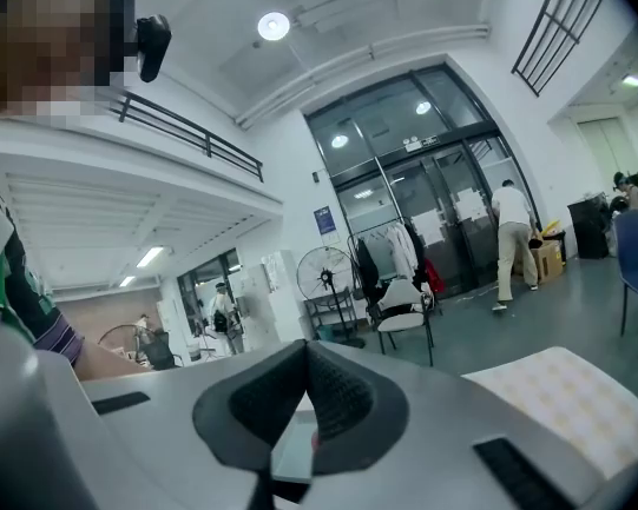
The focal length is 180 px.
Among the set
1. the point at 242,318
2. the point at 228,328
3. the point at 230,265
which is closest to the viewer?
the point at 228,328

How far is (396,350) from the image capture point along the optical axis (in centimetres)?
210.5

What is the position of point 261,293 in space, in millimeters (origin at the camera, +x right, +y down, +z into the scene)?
(-1128, 771, 3326)

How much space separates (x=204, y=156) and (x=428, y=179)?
3.77 metres

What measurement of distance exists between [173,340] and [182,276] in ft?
7.75

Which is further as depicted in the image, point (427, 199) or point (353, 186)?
point (353, 186)

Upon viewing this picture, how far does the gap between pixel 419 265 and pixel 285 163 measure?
3.31 metres

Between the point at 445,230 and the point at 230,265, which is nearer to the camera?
the point at 445,230

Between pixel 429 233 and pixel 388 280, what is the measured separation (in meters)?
1.18

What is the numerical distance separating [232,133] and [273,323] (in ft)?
13.80

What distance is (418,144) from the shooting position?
291.7cm

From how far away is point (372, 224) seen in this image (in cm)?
338.6

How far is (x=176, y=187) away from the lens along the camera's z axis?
154.5cm

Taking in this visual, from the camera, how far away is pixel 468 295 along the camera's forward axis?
9.102 feet

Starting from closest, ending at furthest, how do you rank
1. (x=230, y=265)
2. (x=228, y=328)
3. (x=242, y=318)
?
(x=228, y=328) < (x=242, y=318) < (x=230, y=265)

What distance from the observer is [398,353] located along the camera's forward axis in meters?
2.01

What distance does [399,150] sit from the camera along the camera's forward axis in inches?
120.94

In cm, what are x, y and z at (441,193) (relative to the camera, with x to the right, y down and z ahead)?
(234.9, -115.3, 294.7)

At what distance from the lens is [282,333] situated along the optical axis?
310.1 centimetres

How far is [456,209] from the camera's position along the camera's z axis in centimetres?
286.5

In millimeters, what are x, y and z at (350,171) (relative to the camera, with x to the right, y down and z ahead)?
(669, -1713, 3424)

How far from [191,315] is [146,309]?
169.3 centimetres

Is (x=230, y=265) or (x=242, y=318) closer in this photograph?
(x=242, y=318)
